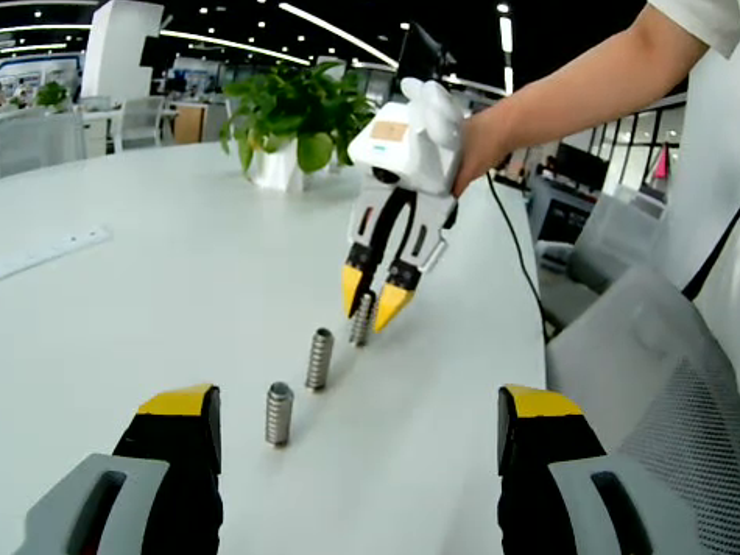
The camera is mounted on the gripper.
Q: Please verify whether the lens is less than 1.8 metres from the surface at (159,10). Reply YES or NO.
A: NO
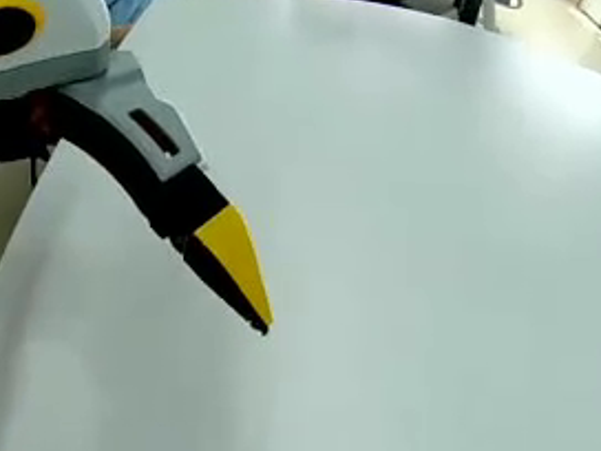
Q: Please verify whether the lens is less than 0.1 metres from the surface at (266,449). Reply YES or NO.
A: NO
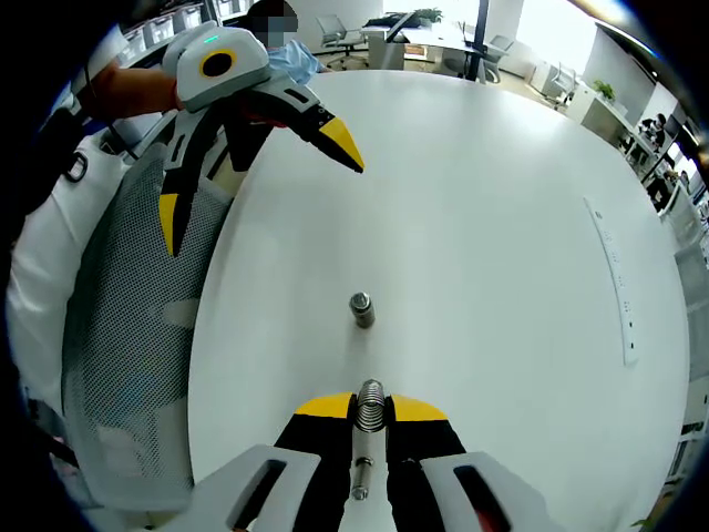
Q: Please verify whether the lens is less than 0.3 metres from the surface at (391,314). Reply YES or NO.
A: YES
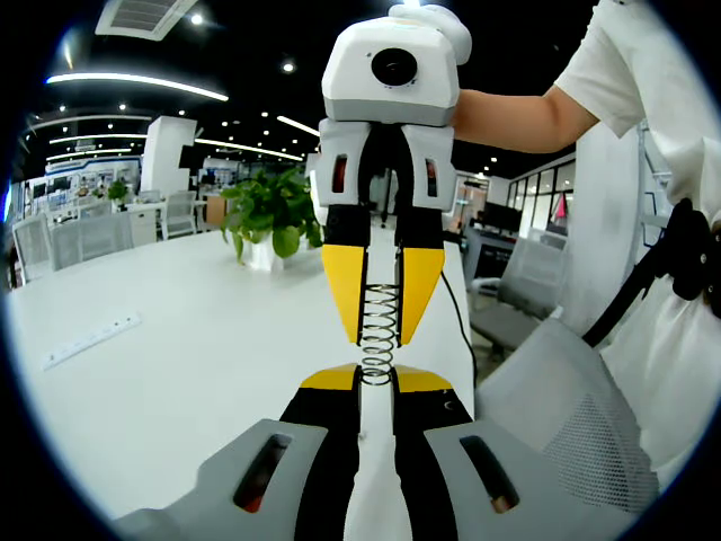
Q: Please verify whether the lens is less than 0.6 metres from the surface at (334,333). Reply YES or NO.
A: YES
